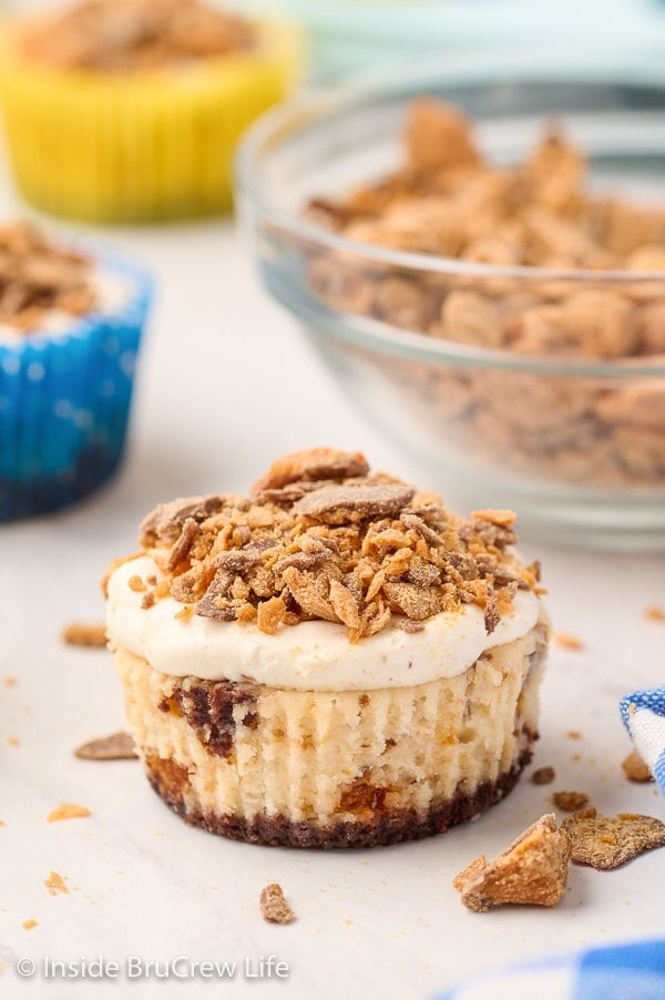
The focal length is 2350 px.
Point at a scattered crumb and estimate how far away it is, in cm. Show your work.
Pixel: (520, 870)
Endpoints: (462, 900), (570, 844)
Apparent size = sqrt((570 - 462)^2 + (900 - 844)^2) = 122 px
True size ≈ 1.8 cm
Depth = focal length * true size / apparent size = 2350 * 1.8 / 122 = 34.7 cm
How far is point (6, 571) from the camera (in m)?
0.472
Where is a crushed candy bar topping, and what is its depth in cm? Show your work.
Pixel: (333, 551)
Endpoints: (143, 544), (535, 564)
Apparent size = sqrt((535 - 143)^2 + (564 - 544)^2) = 393 px
True size ≈ 6.3 cm
Depth = focal length * true size / apparent size = 2350 * 6.3 / 393 = 37.7 cm
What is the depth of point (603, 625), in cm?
44.6
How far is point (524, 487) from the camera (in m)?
0.462
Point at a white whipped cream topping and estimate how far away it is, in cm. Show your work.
Pixel: (303, 643)
Endpoints: (110, 633), (525, 633)
Apparent size = 525 - 110 = 415 px
True size ≈ 6.4 cm
Depth = focal length * true size / apparent size = 2350 * 6.4 / 415 = 36.2 cm
